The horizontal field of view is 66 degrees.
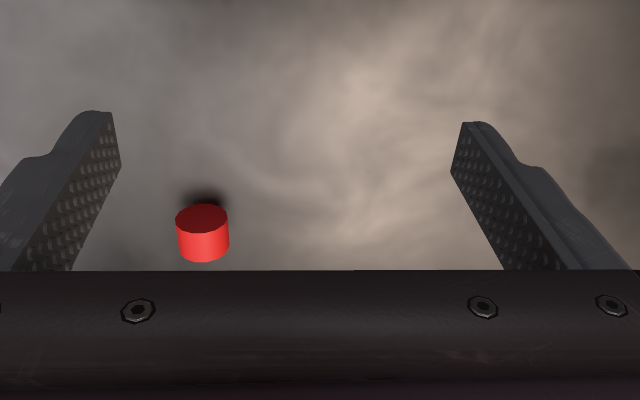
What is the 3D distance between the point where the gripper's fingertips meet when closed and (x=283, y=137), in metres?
0.079

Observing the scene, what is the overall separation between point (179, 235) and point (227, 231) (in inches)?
0.93

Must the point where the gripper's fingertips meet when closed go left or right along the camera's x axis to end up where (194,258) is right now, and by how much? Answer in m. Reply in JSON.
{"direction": "left", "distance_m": 0.053}

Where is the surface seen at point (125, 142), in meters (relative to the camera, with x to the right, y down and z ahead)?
(-0.093, -0.027, 0.236)

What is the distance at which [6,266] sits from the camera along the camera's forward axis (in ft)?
0.307

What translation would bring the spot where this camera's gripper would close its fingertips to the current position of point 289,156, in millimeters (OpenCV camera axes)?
(-6, -3, 84)

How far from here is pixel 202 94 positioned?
0.225 m

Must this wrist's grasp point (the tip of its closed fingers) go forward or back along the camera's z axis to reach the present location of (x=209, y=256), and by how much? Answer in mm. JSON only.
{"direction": "forward", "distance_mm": 83}

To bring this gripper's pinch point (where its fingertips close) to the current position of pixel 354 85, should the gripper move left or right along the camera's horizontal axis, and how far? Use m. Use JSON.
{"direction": "right", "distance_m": 0.025}

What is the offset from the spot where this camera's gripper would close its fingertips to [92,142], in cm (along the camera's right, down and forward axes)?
(-5.3, 0.3, -2.7)

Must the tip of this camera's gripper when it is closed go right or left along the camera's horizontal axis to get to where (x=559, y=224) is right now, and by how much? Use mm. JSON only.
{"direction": "right", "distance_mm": 65}

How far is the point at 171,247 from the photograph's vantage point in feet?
0.894

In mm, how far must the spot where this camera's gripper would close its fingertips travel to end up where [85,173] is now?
63

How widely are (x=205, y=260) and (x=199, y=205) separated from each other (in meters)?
0.030

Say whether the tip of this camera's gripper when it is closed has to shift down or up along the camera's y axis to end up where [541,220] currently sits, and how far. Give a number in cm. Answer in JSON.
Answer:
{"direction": "down", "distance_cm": 2.3}

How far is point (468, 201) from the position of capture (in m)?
0.155

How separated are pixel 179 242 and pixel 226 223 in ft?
0.082

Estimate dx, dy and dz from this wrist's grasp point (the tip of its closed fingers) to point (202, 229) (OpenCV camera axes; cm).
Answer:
(-4.8, 3.3, 7.7)

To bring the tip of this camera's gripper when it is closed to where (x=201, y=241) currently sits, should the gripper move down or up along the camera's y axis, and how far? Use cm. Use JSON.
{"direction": "down", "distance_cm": 3.9}

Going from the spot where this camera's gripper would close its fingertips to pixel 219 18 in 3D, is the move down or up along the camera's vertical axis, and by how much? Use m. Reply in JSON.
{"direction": "up", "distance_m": 0.058}
